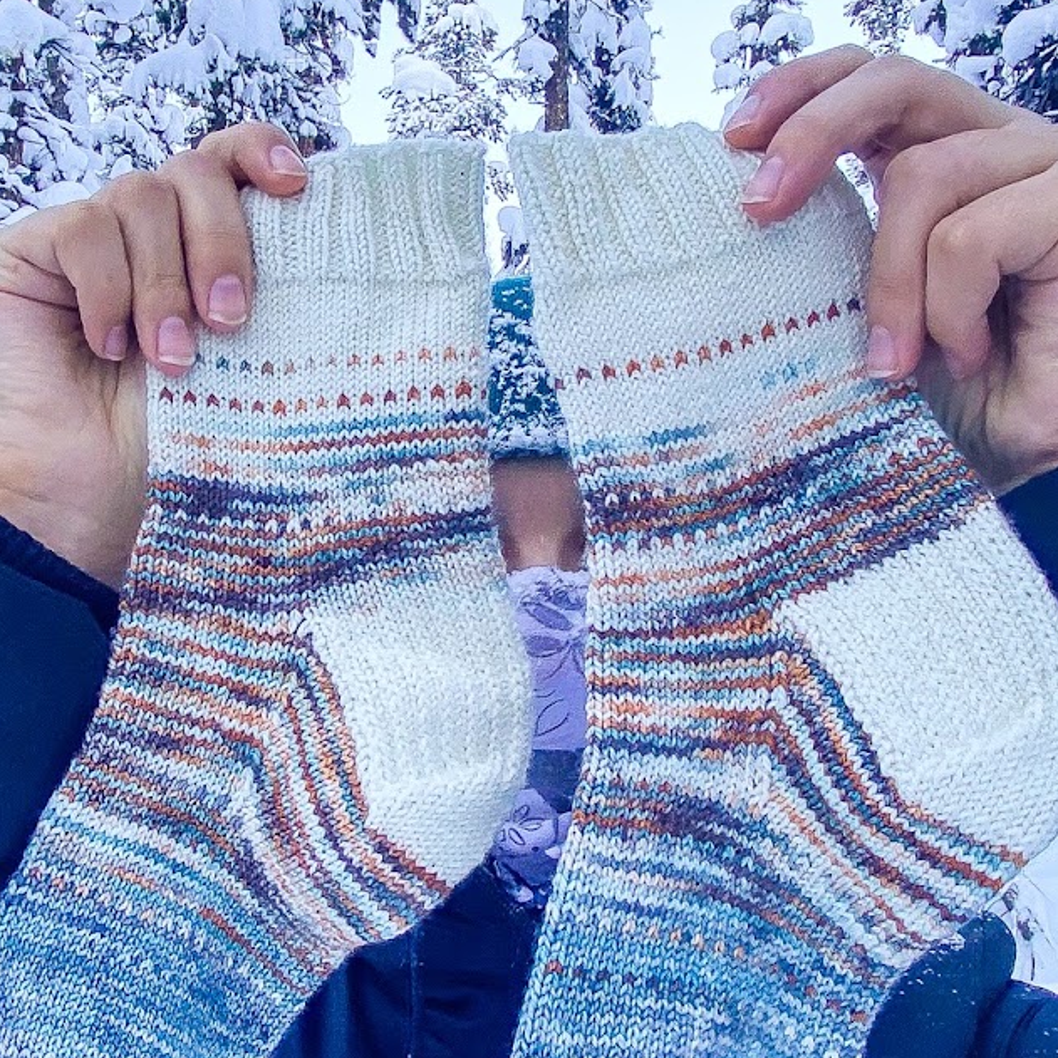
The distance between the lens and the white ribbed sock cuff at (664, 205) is 36.2 centimetres.
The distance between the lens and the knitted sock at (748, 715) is 35.7 centimetres.
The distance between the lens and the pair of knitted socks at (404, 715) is 37.2 centimetres.
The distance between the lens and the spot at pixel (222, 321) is 36.0 centimetres.
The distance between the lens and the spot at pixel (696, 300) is 36.0 centimetres.
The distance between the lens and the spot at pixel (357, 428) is 38.1 centimetres.
